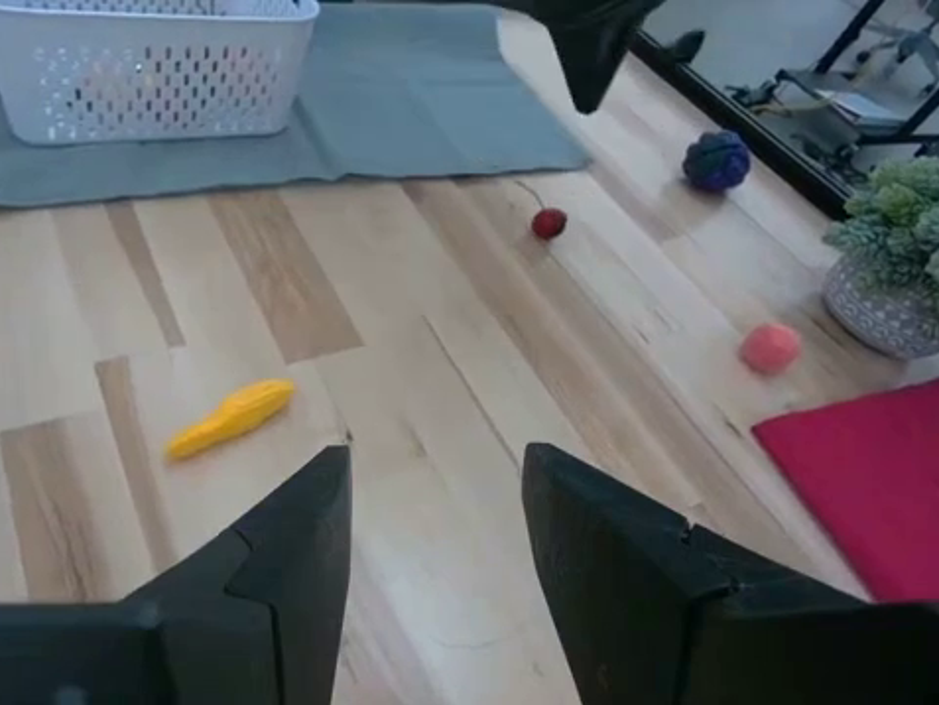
**Picture-wise, does getting the small red fruit at (548, 223) to the small pink ball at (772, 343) require moving it down or up?
A: down B: up**
A: down

**If the robot picked up the small red fruit at (548, 223), which horizontal direction would it need to carry it to reach the small pink ball?
A: left B: right**
B: right

